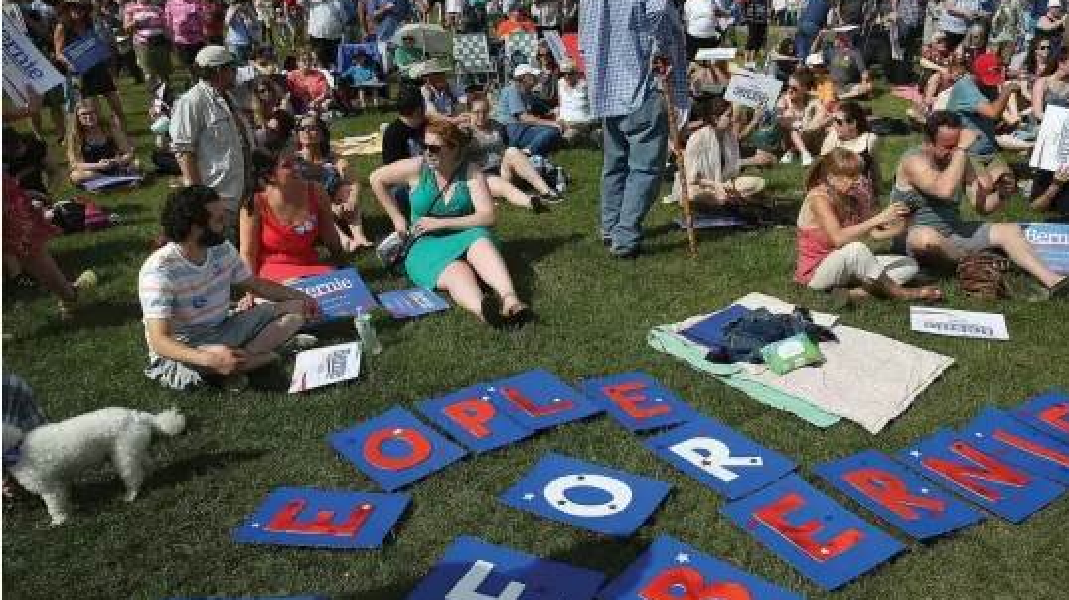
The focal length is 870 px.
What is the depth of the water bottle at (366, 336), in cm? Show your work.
Opposite edges: (360, 312), (374, 355)
True span ≈ 29.5 cm
Span in pixels = √((374 − 360)² + (355 − 312)²) = 45 px
Depth = focal length × true span / span in pixels = 870 × 29.5 / 45 = 570.3 cm
